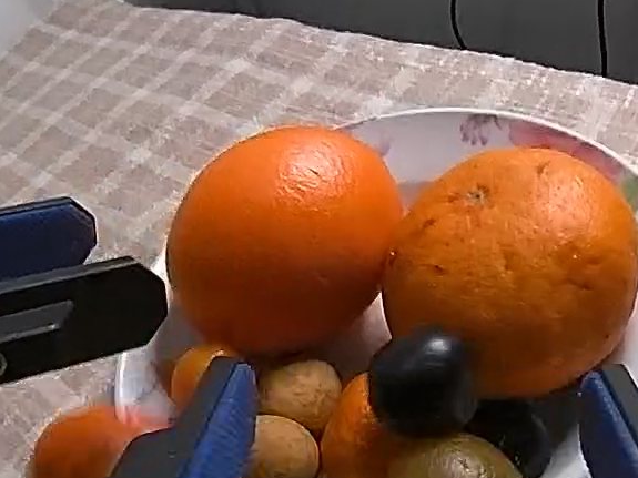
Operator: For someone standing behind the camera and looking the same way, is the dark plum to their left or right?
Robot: Right.
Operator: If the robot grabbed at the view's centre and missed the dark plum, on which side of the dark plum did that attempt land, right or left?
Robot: Left.
